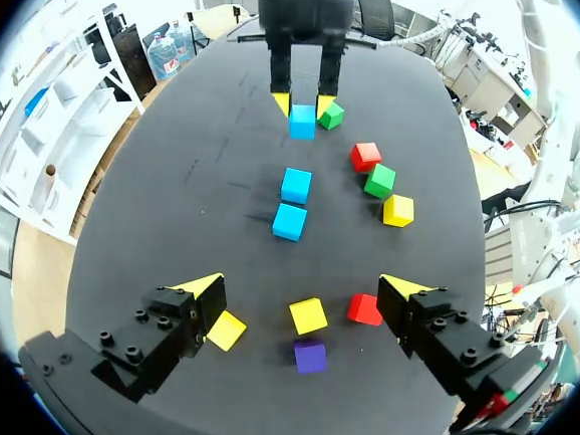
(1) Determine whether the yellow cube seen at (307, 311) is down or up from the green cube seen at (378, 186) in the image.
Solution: Down.
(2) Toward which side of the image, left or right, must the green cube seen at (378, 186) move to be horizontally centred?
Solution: Left.
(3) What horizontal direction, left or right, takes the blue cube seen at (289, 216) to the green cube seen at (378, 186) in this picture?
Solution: Right.
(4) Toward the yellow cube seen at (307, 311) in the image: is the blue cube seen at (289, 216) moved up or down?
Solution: Down.
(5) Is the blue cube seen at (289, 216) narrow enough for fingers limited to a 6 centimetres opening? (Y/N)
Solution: Y.
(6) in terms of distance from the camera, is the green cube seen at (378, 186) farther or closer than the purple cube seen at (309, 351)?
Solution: Farther.
